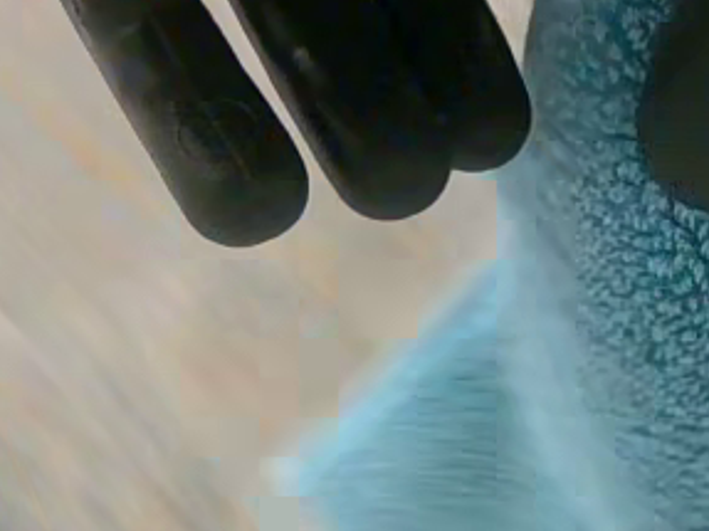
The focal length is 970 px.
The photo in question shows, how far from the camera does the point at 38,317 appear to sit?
64.8 cm

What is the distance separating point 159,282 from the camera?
636 mm

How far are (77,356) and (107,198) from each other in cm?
10.1

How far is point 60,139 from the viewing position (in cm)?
65.4

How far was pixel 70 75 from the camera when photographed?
655 millimetres

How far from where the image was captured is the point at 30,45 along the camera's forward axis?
66.2cm

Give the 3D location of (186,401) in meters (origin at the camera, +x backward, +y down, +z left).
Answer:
(-0.627, 0.084, 0.102)

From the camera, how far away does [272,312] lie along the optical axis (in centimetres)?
62.1

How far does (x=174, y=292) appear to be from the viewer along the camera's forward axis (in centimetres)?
63.3

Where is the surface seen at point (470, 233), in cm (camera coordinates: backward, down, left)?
(-60.2, -2.0, -7.3)

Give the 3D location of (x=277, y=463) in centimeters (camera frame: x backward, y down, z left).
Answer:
(-61.3, 12.1, 4.5)

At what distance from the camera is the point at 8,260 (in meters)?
0.65

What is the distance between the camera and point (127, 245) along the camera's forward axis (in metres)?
0.64
